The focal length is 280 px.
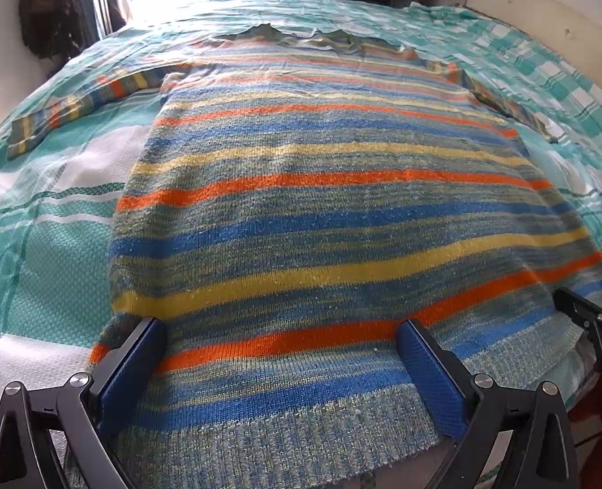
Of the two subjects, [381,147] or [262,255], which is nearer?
[262,255]

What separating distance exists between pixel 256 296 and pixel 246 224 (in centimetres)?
3.1

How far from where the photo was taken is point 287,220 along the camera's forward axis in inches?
4.59

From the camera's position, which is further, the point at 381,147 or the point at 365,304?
the point at 381,147

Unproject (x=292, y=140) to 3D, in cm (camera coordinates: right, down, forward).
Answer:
(-0.4, -6.0, 15.2)

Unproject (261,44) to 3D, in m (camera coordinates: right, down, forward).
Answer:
(-0.050, -0.282, 0.313)

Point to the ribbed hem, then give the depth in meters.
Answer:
(283, 448), 0.069 meters

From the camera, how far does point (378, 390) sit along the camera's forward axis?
0.085 metres

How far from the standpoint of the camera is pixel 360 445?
7.0 centimetres

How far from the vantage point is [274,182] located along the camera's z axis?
129mm

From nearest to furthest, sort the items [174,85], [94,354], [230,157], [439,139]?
[94,354], [230,157], [439,139], [174,85]

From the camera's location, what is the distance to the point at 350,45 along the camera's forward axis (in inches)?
13.45

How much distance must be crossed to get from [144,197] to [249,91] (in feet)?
0.434

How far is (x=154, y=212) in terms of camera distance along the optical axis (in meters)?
0.113

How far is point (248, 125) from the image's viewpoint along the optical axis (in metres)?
0.161

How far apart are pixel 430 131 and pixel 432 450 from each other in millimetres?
196

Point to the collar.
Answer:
[296, 36]

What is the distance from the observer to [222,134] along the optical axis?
0.152 meters

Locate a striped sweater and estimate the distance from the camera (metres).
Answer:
(328, 215), 0.121 metres

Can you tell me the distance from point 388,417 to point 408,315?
45mm
